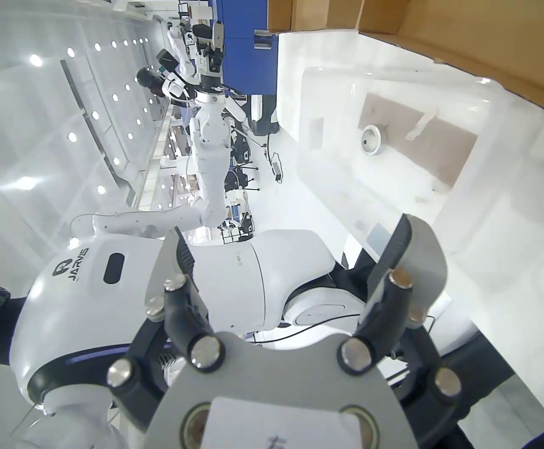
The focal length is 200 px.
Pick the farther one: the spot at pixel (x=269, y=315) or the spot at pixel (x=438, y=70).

The spot at pixel (x=269, y=315)

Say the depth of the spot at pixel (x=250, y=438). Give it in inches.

1.6in

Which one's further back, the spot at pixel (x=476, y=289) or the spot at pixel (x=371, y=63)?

The spot at pixel (x=371, y=63)

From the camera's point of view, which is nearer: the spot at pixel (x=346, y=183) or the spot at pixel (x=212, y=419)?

The spot at pixel (x=212, y=419)

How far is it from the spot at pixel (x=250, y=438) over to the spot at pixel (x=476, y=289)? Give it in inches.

12.3in

